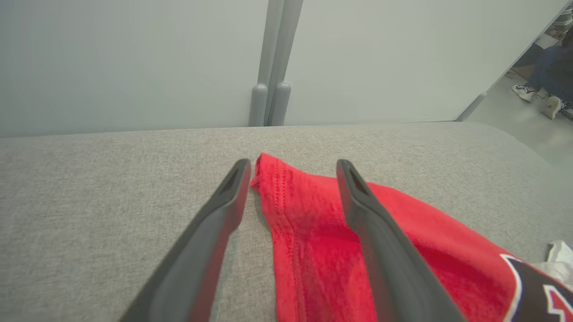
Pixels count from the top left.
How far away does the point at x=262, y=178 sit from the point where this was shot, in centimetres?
16.5 cm
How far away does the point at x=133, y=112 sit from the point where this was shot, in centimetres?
48.2 cm
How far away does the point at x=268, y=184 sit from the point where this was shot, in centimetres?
16.2 cm
